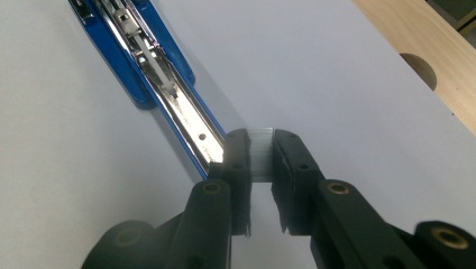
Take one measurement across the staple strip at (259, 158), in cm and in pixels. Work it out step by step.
Physical size ≈ 2.4 cm
Edges: (259, 128), (259, 182)
Size in pixels = 182 − 128 = 54 px
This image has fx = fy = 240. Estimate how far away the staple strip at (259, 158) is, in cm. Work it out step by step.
Distance from the camera = focal length × physical size ÷ size in pixels = 240 × 2.4 ÷ 54 = 10.7 cm
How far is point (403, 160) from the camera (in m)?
0.18
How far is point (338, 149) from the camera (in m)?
0.18
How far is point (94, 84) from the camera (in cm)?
18.6
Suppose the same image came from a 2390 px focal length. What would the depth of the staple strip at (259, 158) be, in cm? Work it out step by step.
Distance from the camera = focal length × physical size ÷ size in pixels = 2390 × 2.4 ÷ 54 = 106.2 cm
